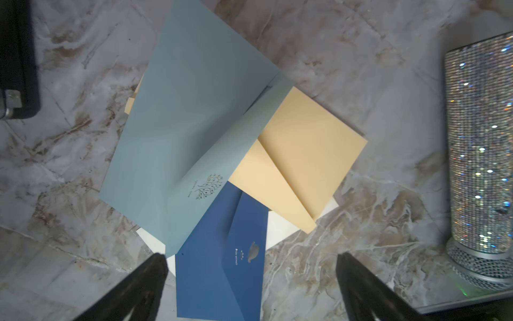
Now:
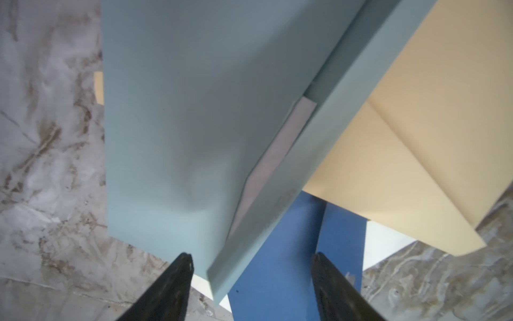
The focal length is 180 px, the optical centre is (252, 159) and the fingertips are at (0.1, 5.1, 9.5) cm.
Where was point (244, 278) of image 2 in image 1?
[188, 243]
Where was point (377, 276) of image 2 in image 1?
[278, 256]
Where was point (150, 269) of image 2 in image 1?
[121, 231]
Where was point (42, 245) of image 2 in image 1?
[40, 199]
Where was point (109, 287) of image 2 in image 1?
[82, 242]
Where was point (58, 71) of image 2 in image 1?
[104, 89]
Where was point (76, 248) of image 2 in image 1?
[67, 204]
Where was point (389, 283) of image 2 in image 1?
[285, 262]
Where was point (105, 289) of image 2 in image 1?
[78, 244]
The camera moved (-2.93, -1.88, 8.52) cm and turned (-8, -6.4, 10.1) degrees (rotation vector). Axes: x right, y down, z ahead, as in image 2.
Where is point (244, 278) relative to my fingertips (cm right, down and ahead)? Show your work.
Match in image 1: (188, 243)
Lens distortion: small
Without the rotation = (188, 243) rotated by (8, 6.4, -10.1) degrees = (225, 220)
Shift in y = 220 - 278 = -58 px
Pixels from centre = 220 - 159 = 61 px
Depth = (focal length · move down - pixels from centre · move ahead) / shift = (180 · (-1.88) - 61 · 8.52) / (-58) = (-338.4 - 519.72) / (-58) = -858.12 / (-58) = 14.8 cm
Right of the camera ≈ -0.7 cm
Down from the camera ≈ 9.2 cm
Offset = (right, down, depth) - fingertips = (-0.7, 9.2, 14.8) - (0.1, 5.1, 9.5) = (-0.8, 4.1, 5.3) cm
Would closing now pinch that exact spot? no
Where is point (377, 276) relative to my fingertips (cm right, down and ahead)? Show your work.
Match in image 1: (278, 256)
Lens distortion: small
Without the rotation = (278, 256) rotated by (8, 6.4, -10.1) degrees = (311, 220)
Shift in x = 311 - 377 = -66 px
Pixels from centre = 311 - 252 = 59 px
Depth = (focal length · move right - pixels from centre · move ahead) / shift = (180 · (-2.93) - 59 · 8.52) / (-66) = (-527.4 - 502.68) / (-66) = -1030.08 / (-66) = 15.6 cm
Right of the camera ≈ 10.8 cm
Down from the camera ≈ 9.5 cm
Offset = (right, down, depth) - fingertips = (10.8, 9.5, 15.6) - (0.1, 5.1, 9.5) = (10.7, 4.4, 6.1) cm
Would closing now pinch that exact spot? no
